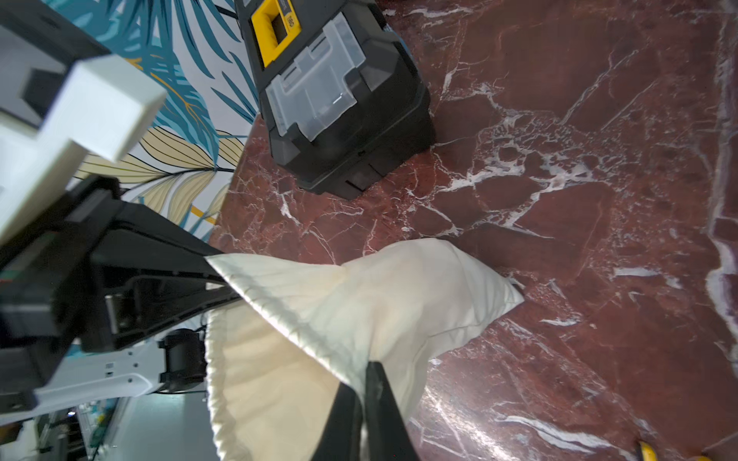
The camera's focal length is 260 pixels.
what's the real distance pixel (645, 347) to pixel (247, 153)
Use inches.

~29.8 in

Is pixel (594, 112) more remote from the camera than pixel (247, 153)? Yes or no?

no

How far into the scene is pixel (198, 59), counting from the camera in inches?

Close to 23.4 in.

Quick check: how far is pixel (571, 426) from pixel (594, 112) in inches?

Looks like 13.2 in.

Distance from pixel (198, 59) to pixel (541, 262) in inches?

Best guess: 30.2 in.

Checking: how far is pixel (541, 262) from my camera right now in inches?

Pixel (541, 262) sits about 12.4 in away.

